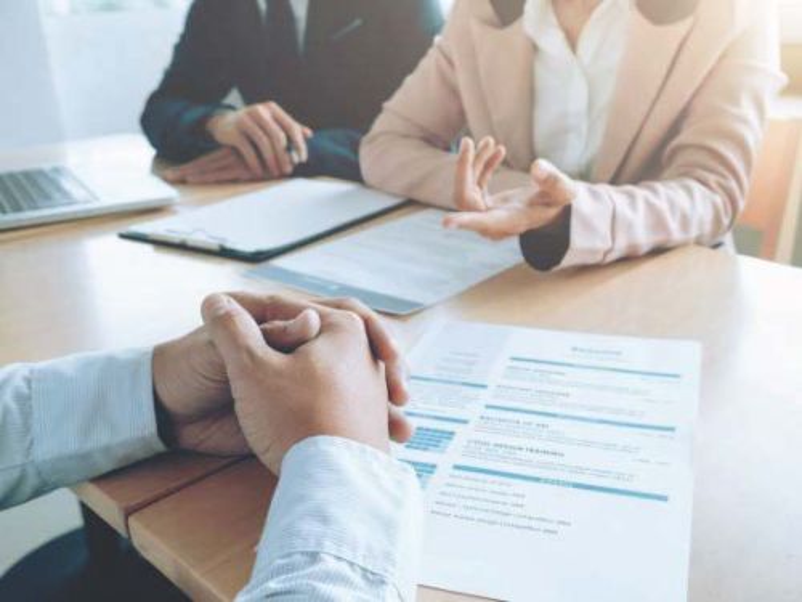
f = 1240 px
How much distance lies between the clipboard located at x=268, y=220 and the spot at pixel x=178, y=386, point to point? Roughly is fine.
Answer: About 2 ft.
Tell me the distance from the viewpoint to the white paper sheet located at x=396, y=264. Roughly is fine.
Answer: Its depth is about 4 ft.
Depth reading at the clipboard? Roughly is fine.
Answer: That's 5 ft.
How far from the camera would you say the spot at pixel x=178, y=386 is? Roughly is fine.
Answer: It's 3 ft away.
